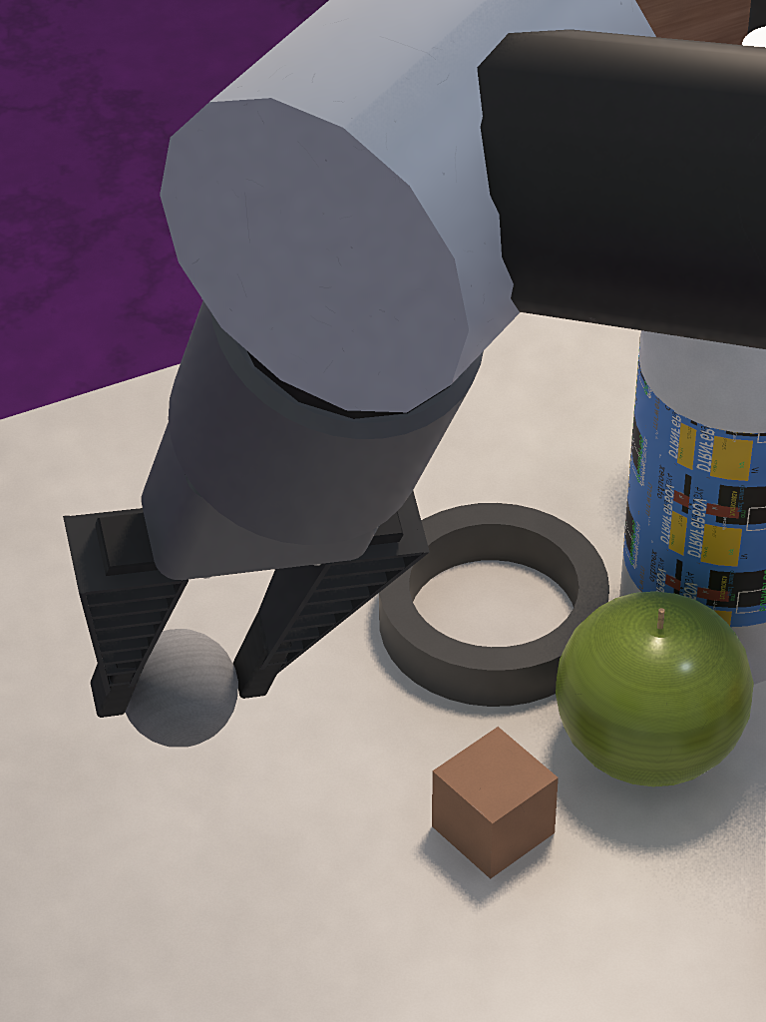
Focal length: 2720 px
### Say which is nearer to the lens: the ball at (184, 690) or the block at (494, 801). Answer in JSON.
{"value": "ball"}

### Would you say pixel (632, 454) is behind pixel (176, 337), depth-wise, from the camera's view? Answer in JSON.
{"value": false}

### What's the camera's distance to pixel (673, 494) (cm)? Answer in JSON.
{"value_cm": 113.4}

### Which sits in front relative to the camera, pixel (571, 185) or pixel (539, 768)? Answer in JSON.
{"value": "pixel (571, 185)"}

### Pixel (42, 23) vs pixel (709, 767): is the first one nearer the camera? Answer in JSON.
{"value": false}

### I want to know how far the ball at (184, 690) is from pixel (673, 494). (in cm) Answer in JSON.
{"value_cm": 31.1}

